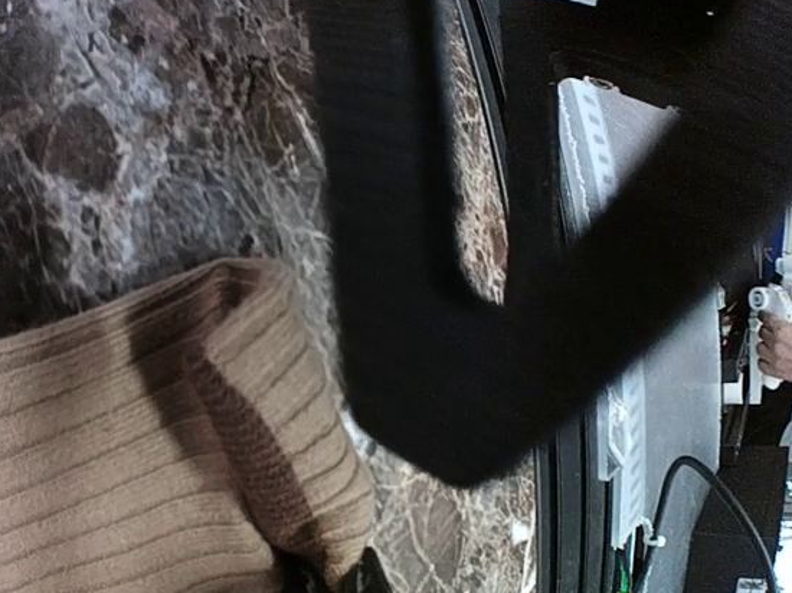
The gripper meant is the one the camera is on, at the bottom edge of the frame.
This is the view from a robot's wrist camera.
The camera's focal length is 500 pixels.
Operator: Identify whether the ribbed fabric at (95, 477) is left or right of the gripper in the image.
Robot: left
